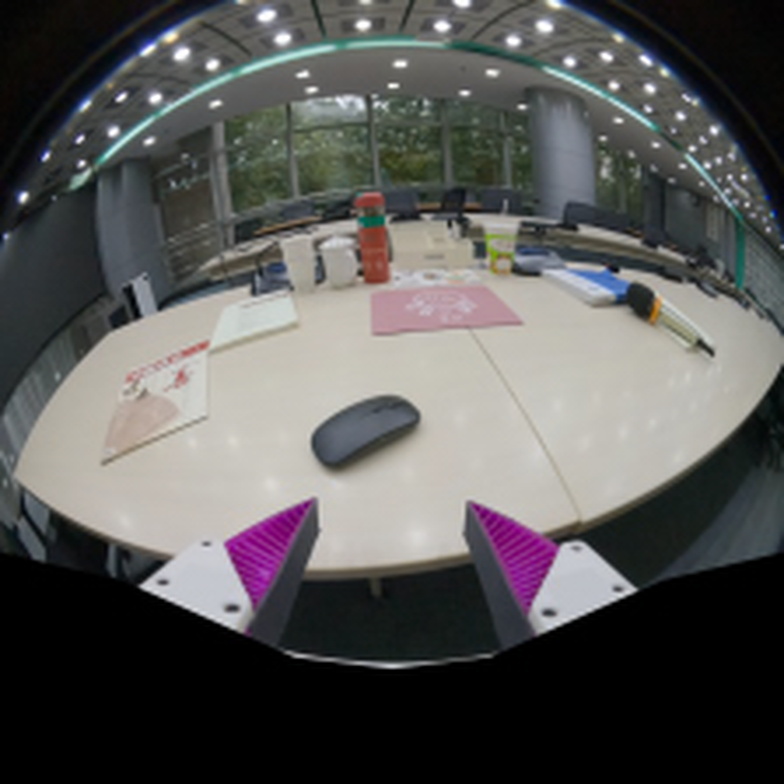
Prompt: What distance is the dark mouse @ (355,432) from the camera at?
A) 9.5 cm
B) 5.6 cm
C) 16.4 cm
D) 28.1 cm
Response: D

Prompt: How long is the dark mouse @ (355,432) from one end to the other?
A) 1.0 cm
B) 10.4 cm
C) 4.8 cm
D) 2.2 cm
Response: B

